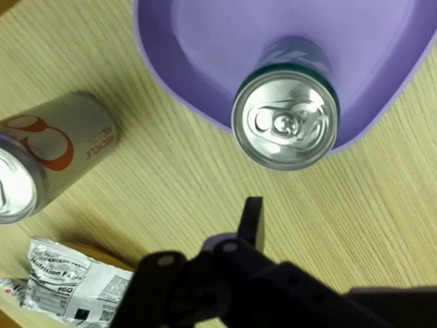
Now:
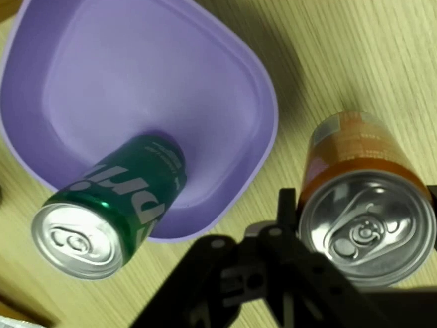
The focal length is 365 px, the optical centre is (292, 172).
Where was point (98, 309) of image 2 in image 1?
hidden
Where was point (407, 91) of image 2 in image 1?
out of view
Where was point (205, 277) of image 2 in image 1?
on the gripper
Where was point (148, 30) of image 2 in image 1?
out of view
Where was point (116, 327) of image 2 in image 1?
hidden
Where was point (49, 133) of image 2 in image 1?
[177, 51]
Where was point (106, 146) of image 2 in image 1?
[238, 63]
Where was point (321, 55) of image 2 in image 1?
out of view
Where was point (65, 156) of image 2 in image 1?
[196, 76]
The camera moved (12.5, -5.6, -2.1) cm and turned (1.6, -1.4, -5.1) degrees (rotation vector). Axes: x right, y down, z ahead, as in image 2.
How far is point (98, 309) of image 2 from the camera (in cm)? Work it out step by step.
Match in image 1: hidden, so can't triangulate
Estimated depth ≈ 37.2 cm
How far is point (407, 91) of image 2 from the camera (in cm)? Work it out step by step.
Match in image 1: out of view, so can't triangulate
Estimated depth ≈ 26.4 cm
